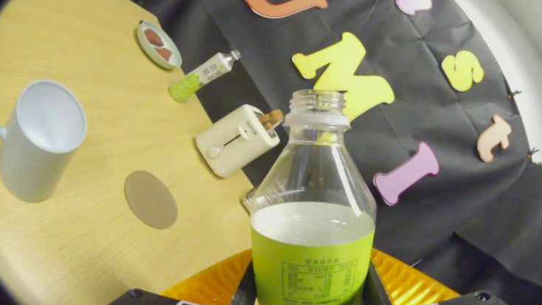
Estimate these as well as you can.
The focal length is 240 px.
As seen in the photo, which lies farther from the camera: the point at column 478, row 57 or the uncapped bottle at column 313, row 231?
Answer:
I think the point at column 478, row 57.
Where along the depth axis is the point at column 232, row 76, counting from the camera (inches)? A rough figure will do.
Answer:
Somewhere near 33 inches.
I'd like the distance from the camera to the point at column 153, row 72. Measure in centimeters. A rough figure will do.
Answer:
Roughly 62 centimeters from the viewpoint.
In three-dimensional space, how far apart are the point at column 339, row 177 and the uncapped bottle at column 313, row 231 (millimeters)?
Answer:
~30 millimeters
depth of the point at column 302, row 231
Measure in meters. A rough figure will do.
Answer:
I'd estimate 0.09 meters.
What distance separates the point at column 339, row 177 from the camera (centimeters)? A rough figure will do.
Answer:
Estimated at 10 centimeters.
